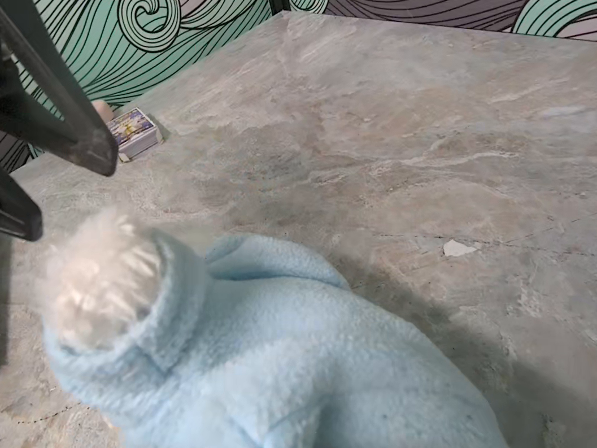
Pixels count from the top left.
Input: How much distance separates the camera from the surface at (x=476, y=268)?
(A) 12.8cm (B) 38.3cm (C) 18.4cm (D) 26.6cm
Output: (D) 26.6cm
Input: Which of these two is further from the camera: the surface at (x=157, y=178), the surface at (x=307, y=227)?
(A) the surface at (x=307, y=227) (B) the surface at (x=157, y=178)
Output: (B) the surface at (x=157, y=178)
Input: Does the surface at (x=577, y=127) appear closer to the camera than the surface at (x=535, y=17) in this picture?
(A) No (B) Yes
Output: (B) Yes
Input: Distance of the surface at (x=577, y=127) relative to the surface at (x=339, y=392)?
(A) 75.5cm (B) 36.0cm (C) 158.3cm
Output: (B) 36.0cm
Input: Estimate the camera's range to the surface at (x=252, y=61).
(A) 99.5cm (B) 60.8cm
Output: (B) 60.8cm
